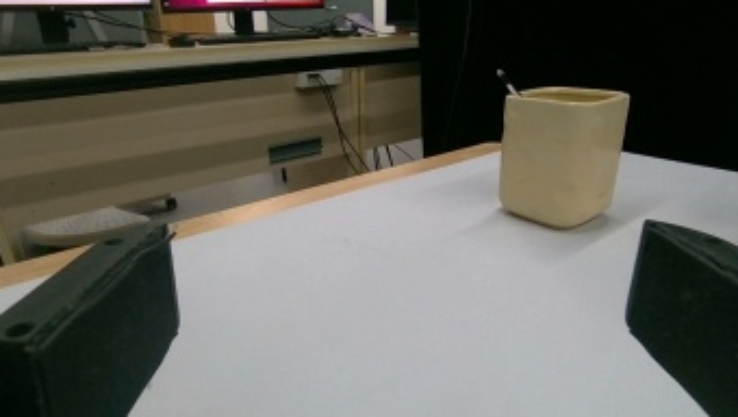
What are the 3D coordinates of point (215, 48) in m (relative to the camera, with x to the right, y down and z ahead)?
(-0.445, -0.463, 1.347)

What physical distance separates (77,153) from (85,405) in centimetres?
138.2

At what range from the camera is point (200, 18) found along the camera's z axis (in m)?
1.984

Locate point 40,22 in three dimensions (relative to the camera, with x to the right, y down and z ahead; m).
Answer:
(-1.050, -0.593, 1.453)

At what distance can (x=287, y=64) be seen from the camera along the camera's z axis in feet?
3.950

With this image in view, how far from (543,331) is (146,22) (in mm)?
2108

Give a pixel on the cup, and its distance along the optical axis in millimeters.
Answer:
(561,153), 387 millimeters

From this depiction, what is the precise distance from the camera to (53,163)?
3.908 ft

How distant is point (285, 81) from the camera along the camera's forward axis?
1.518 m

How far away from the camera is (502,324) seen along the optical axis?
29.1cm

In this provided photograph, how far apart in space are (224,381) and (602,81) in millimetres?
1062

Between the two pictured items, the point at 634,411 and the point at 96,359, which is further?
the point at 634,411

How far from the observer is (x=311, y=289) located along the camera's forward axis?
0.332 metres

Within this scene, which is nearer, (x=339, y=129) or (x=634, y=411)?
(x=634, y=411)

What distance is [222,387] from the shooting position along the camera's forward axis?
0.793 ft

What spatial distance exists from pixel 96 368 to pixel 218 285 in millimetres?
284

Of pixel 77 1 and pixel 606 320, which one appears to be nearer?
pixel 606 320

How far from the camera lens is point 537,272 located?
1.143 ft
